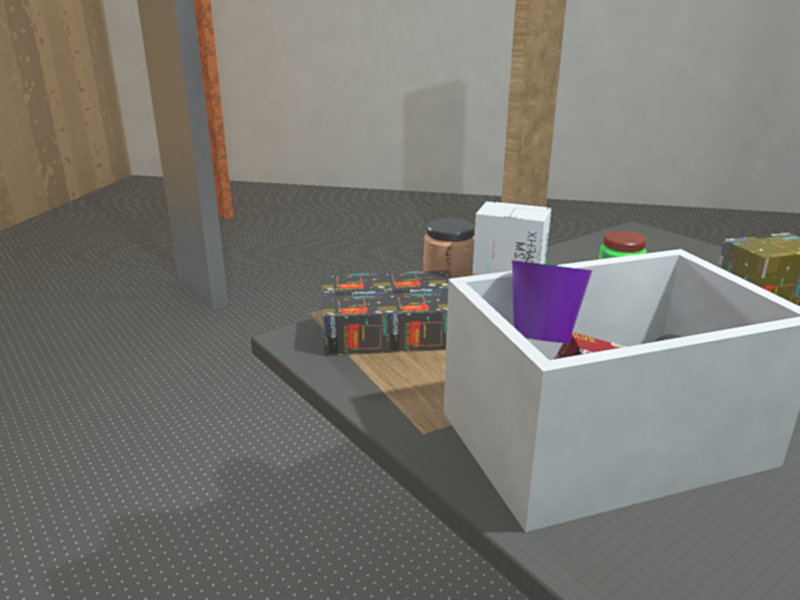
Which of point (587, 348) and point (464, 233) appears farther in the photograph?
point (464, 233)

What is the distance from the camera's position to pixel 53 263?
3.131 m

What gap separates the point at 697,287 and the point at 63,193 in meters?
4.104

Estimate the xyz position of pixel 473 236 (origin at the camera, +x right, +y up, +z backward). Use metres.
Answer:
(0.114, 0.099, -1.022)

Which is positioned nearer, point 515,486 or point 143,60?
point 515,486

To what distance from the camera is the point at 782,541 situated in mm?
592

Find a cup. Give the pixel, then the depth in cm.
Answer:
[547,300], 65.0 cm

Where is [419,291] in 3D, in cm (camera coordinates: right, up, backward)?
(2.8, 1.2, -94.4)

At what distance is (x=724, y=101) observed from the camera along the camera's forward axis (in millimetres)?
3768

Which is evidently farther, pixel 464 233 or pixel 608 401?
pixel 464 233

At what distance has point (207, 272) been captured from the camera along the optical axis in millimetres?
2597

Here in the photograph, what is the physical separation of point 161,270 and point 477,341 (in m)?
2.689

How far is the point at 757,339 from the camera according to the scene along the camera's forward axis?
0.596 metres

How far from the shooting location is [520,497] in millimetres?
601

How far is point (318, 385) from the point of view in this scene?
82.6 cm

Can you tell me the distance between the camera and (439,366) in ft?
2.853

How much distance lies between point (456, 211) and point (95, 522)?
278.3 cm

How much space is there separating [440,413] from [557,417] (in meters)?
0.235
